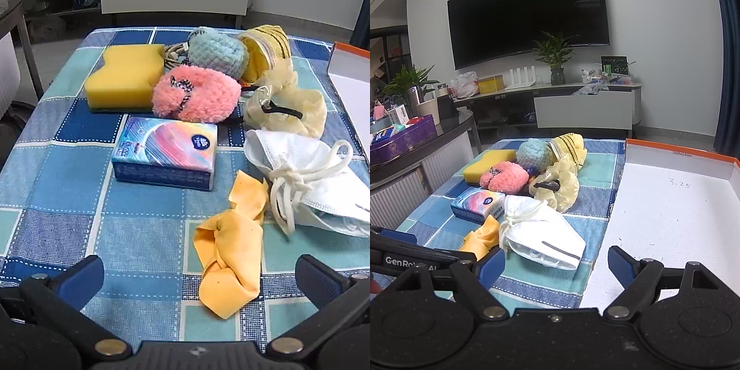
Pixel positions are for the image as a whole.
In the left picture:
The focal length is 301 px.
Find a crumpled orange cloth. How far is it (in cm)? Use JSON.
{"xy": [233, 256], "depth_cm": 16.2}
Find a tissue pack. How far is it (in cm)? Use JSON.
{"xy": [167, 153], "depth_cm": 20.6}
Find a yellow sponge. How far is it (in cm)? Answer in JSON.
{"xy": [124, 77], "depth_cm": 25.8}
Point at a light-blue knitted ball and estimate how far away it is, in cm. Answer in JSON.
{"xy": [218, 52], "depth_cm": 25.7}
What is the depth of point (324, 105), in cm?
23.5
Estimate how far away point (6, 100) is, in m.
0.480
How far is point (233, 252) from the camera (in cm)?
16.3
